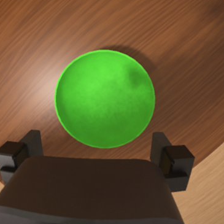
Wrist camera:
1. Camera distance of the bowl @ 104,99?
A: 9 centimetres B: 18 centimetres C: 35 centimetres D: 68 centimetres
C
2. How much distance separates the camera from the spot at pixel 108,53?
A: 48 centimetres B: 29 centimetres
B
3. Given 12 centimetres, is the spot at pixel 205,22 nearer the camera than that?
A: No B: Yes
A
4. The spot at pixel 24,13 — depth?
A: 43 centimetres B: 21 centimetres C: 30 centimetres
C
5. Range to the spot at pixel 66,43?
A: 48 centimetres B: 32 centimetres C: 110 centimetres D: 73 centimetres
B
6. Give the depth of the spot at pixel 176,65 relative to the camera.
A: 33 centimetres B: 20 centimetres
A
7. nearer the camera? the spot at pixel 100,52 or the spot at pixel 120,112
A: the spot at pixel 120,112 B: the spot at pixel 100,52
B
